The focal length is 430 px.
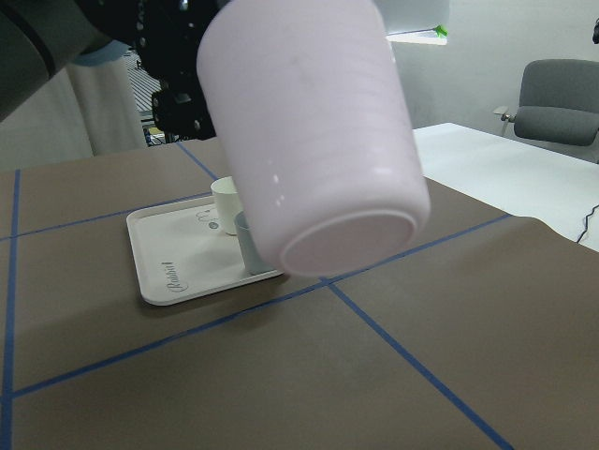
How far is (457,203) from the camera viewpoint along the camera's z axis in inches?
32.84

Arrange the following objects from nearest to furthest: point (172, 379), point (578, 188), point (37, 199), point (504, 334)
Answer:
point (172, 379) < point (504, 334) < point (37, 199) < point (578, 188)

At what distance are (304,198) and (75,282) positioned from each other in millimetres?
590

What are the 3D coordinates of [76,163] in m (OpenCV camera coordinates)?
(-0.568, -0.152, 1.095)

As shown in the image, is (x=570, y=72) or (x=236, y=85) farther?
(x=570, y=72)

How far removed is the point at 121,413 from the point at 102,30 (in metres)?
0.35

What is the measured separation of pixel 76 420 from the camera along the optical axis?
1.391ft

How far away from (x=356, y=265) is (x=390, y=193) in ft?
0.19

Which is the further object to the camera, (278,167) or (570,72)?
(570,72)

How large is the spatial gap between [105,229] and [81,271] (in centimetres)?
13.6

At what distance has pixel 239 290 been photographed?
60.8cm

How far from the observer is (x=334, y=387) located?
452 millimetres

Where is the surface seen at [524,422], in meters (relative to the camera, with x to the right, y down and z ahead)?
(0.212, 0.188, 0.409)

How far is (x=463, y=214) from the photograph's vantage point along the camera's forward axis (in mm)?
793

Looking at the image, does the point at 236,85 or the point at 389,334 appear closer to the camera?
the point at 236,85

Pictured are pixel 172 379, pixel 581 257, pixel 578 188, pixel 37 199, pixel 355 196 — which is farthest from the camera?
pixel 578 188

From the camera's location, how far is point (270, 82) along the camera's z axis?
16.0 cm

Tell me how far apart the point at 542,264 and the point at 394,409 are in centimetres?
36.3

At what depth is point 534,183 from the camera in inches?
46.21

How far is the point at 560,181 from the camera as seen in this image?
1.18 meters

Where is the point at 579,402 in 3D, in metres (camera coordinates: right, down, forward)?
(0.277, 0.177, 0.426)

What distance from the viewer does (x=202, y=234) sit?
74.7 centimetres

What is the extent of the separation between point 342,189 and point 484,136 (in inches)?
61.61
